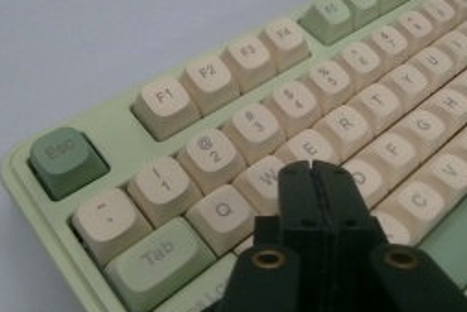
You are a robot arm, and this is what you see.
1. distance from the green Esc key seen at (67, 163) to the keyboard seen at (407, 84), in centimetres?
Best guess: 12.9 centimetres.
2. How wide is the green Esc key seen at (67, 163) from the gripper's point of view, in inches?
0.8 inches, roughly.
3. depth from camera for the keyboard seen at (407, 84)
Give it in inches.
Roughly 6.4 inches from the viewpoint.
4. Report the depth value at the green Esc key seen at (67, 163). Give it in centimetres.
12.2 centimetres from the camera.
